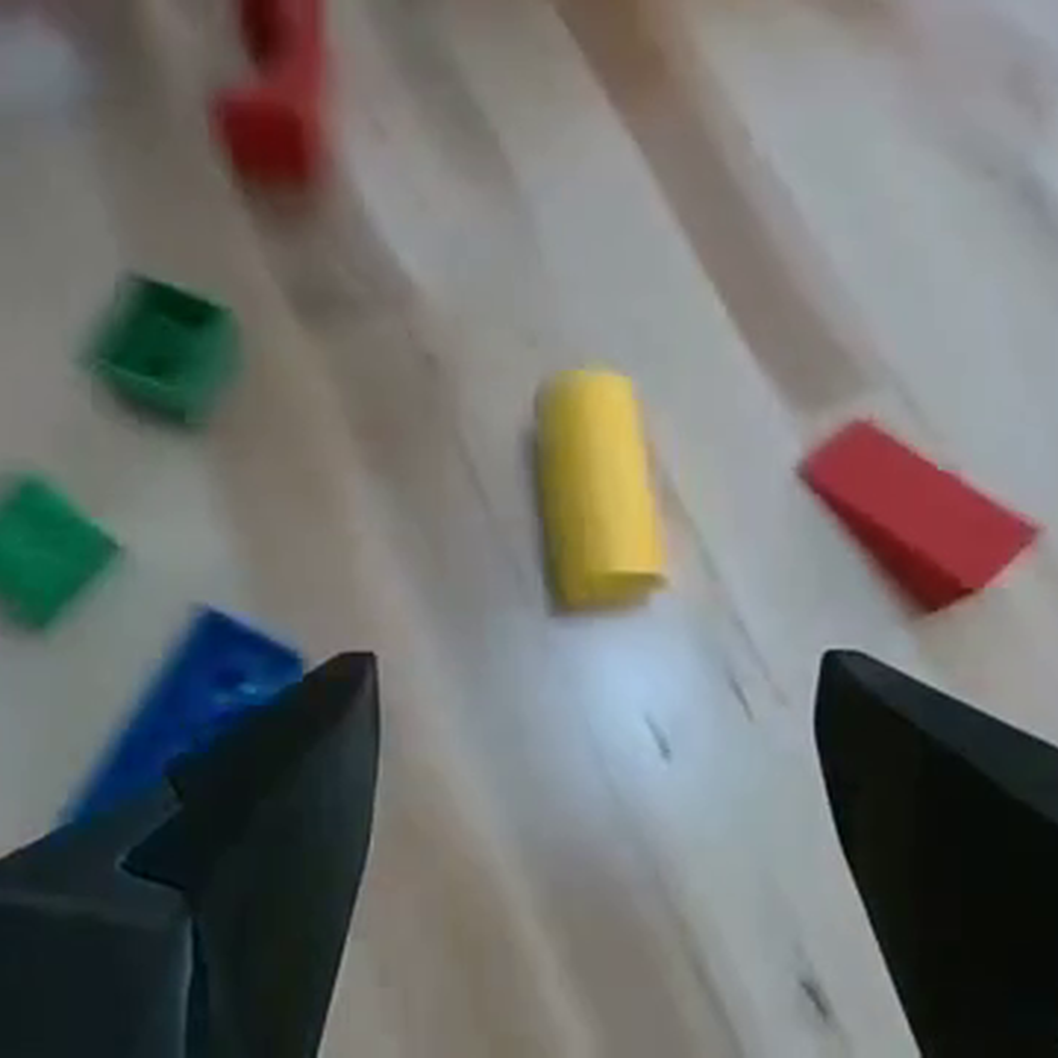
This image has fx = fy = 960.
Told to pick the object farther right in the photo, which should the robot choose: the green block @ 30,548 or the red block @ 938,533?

the red block

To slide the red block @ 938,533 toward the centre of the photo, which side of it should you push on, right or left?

right

